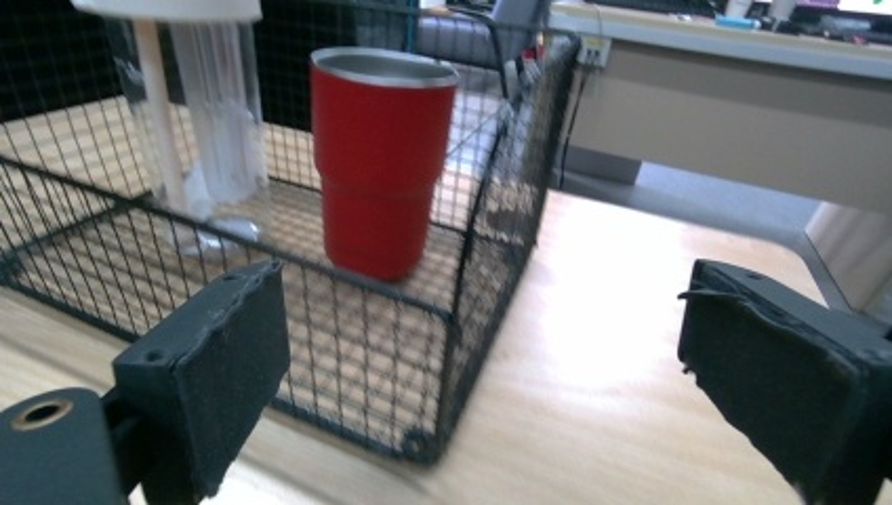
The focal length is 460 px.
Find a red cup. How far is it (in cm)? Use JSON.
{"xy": [381, 158], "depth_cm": 25.1}
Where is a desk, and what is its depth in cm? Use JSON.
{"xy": [724, 95], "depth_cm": 131.4}
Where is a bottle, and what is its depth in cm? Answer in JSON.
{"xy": [203, 116], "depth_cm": 26.0}
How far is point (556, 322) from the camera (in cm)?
30.5
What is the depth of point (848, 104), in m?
1.227
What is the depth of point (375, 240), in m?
0.287
